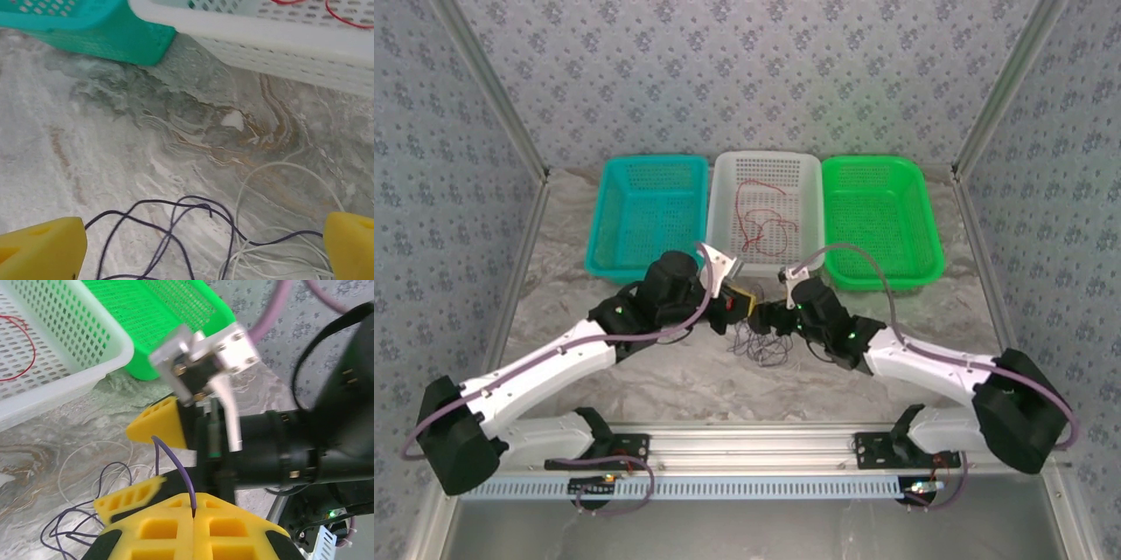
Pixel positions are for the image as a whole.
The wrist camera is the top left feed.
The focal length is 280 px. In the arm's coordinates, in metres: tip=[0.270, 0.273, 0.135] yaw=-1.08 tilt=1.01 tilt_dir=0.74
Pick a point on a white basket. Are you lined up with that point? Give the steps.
White basket: at (208, 18)
Where the gripper would land if lowered straight down: (268, 254)
Error right in the picture ~ 0.002 m
Error up in the picture ~ 0.114 m
Picture right, in the arm's axes = (cos(yaw), sin(yaw)) = (cos(-1.08), sin(-1.08)) = (0.471, -0.882)
Picture up, in the arm's axes = (-sin(yaw), cos(yaw)) = (0.882, 0.471)
Move = error right * picture right + error up * picture up = 0.002 * (0.471, -0.882) + 0.114 * (0.882, 0.471) = (0.101, 0.052) m
New position = tip + move = (0.270, 0.273) + (0.101, 0.052) = (0.371, 0.325) m
Distance to move = sqrt(0.101**2 + 0.052**2) = 0.114 m
Lined up (within 0.02 m)? 0.114 >= 0.02, so no
